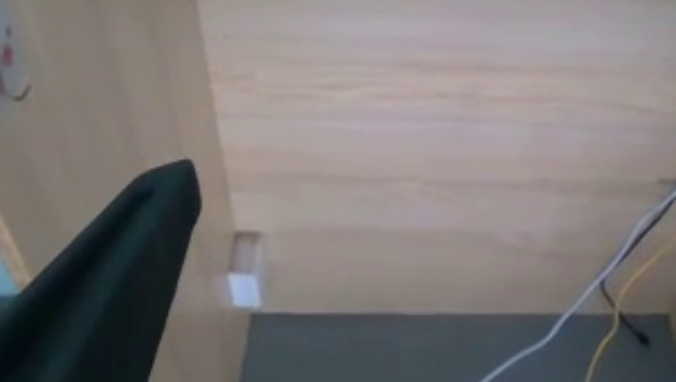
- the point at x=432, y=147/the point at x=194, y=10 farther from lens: The point at x=432, y=147
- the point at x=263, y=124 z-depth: 107.3 cm
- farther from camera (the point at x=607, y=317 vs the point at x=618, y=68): The point at x=607, y=317
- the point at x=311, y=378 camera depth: 130.1 cm
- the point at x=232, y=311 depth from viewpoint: 122.7 cm
